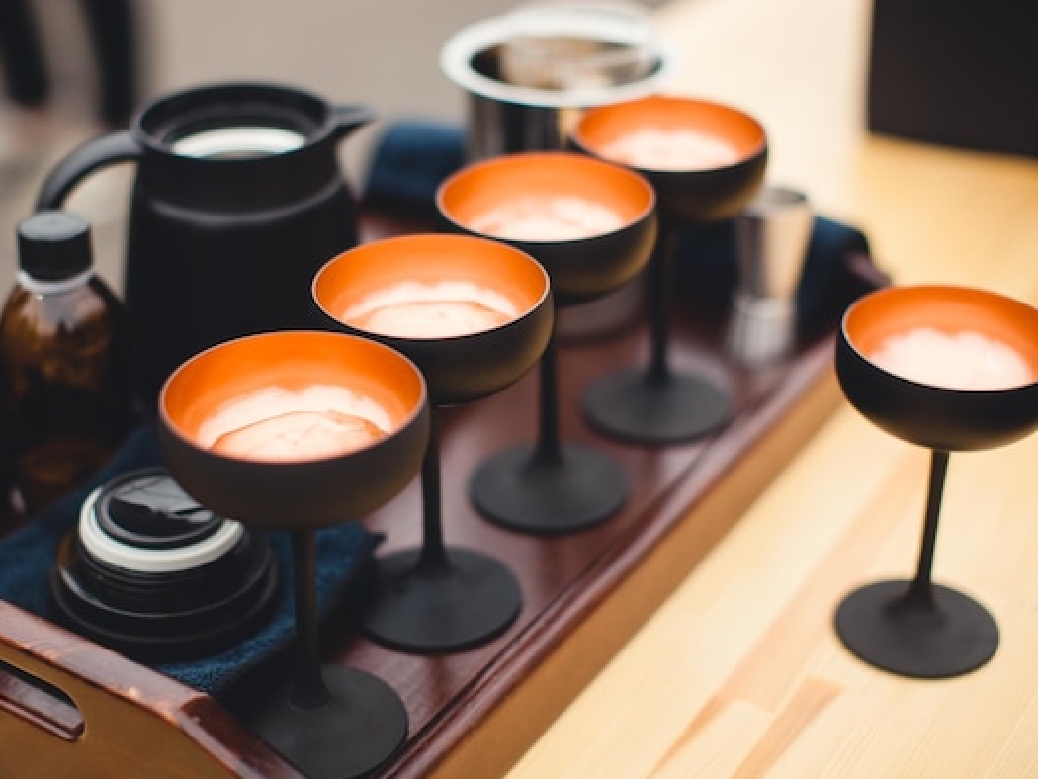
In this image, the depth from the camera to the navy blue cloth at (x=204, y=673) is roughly 95.0cm.
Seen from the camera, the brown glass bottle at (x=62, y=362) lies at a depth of 106.9cm.
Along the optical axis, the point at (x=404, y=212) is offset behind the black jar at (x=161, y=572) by 39.3cm.
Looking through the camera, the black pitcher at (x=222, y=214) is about 106.2cm away.
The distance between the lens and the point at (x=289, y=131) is 111.3cm.
